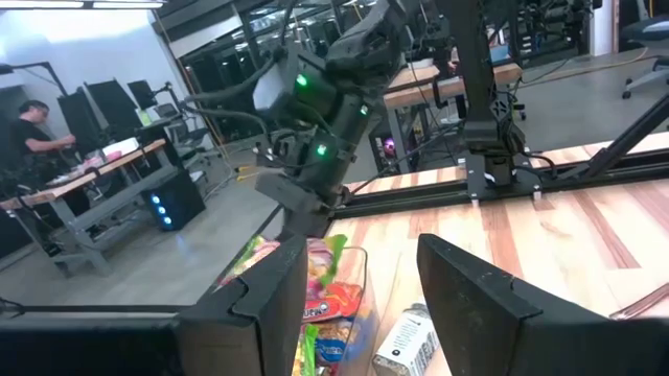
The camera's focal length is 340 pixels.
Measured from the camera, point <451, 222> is 63 cm away.
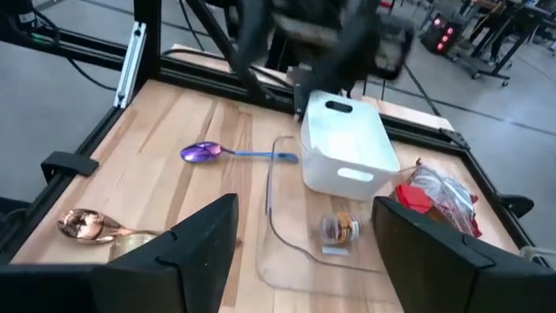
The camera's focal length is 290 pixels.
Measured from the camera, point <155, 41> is 55 cm away.
